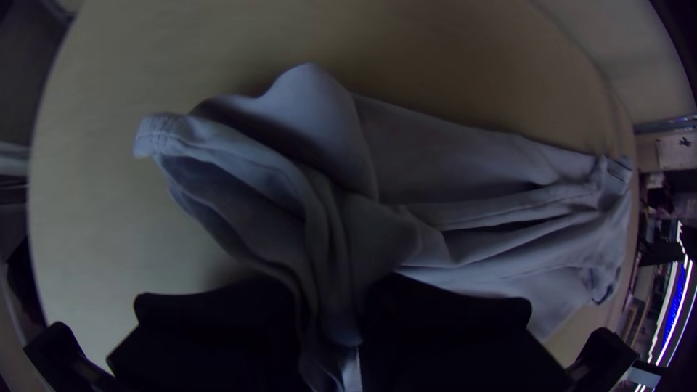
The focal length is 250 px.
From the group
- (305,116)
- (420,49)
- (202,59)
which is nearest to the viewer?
(305,116)

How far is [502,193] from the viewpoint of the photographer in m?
0.138

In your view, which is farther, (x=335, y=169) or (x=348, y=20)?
(x=348, y=20)

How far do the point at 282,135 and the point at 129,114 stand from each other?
100mm

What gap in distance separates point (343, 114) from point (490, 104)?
128 mm

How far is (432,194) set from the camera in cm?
12.6

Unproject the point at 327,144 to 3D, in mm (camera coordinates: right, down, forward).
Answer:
(-2, -21, 93)

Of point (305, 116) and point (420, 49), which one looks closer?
point (305, 116)

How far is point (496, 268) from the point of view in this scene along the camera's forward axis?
134 millimetres

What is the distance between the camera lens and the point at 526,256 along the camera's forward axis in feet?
0.453

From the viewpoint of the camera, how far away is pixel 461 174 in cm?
13.0

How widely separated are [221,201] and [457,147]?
4.88 inches

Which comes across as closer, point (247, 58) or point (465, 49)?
point (247, 58)

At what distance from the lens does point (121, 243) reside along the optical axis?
0.103 m

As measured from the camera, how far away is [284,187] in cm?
9.5

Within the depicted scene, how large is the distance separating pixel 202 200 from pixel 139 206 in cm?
5.4

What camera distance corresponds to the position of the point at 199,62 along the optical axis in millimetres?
110

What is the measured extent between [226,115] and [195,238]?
0.063m

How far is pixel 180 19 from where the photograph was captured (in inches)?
4.13

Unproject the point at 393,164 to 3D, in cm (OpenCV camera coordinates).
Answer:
(3.0, -1.7, 12.1)

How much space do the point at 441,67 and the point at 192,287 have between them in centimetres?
19.8

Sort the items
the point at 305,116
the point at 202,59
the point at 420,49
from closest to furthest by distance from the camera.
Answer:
the point at 305,116, the point at 202,59, the point at 420,49

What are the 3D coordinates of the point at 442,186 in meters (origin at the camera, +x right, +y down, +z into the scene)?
(0.060, -0.007, 0.127)
